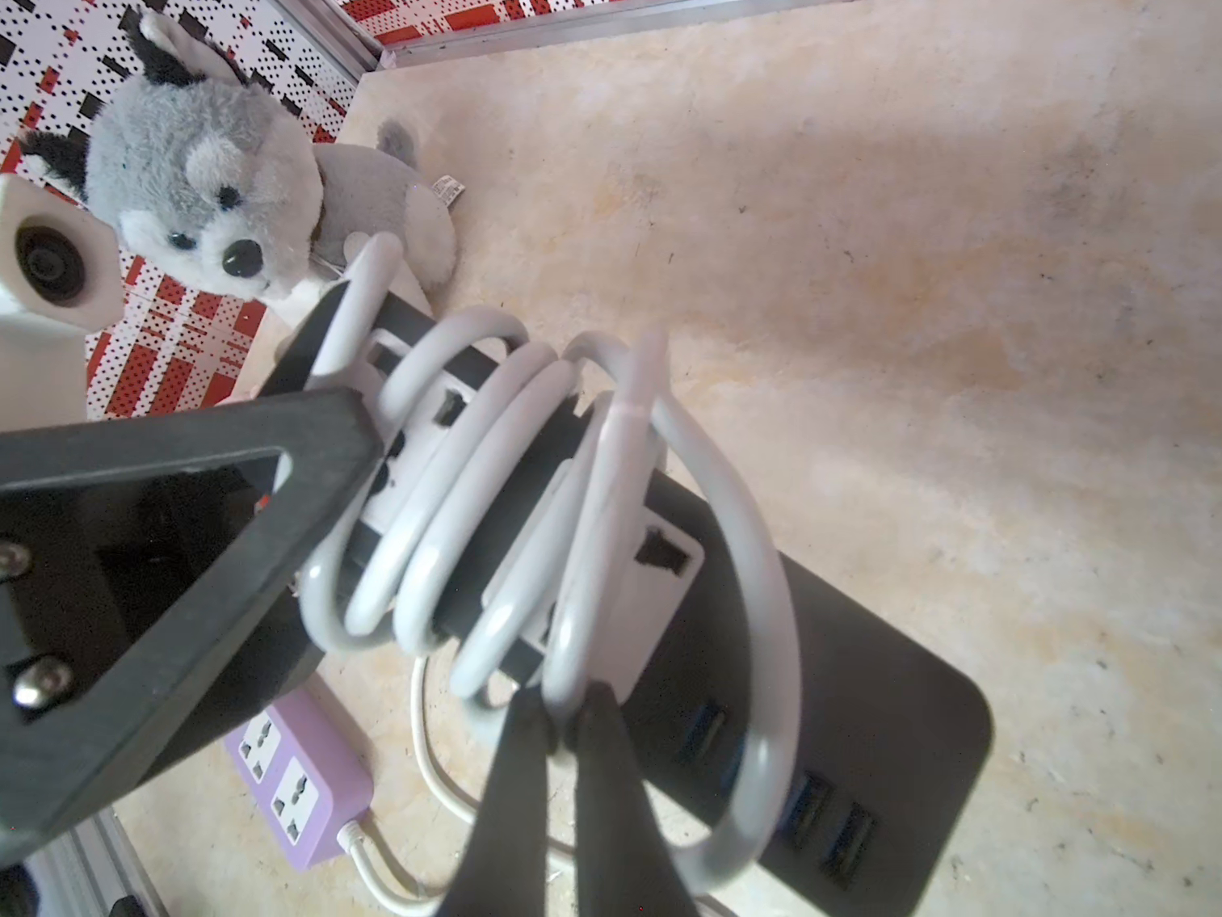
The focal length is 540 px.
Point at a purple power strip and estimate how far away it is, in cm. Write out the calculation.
Location: (296, 760)
Opposite edges: (259, 807), (353, 750)
Span in pixels = sqrt((353 - 259)^2 + (807 - 750)^2) = 110 px
Real span: about 6.8 cm
Depth = focal length * real span / span in pixels = 540 * 6.8 / 110 = 33.4 cm
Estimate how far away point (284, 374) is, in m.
0.117
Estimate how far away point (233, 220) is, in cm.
29.1
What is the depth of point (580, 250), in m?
0.380
